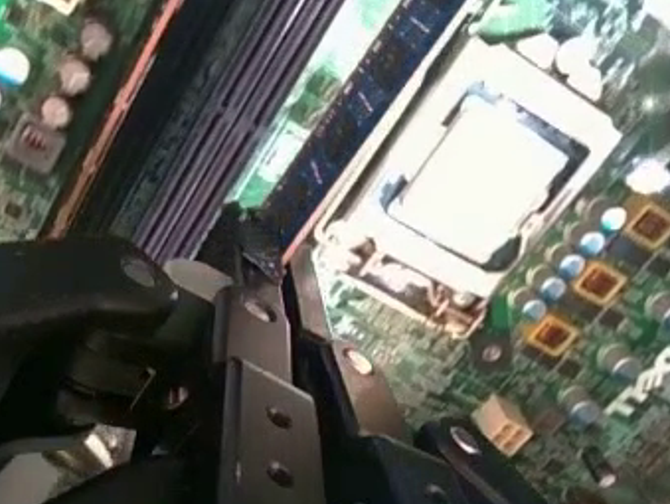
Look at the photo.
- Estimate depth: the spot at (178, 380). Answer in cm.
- Looks like 10.9 centimeters.
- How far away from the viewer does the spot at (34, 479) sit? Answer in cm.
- Close to 23.4 centimeters.
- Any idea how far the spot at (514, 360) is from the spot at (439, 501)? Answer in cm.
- Around 13.8 centimeters.
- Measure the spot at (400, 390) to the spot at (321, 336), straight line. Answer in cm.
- It comes to 9.8 centimeters.
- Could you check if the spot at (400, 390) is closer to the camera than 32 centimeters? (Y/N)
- Y
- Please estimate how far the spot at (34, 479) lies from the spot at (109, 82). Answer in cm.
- I'd say 13.5 centimeters.
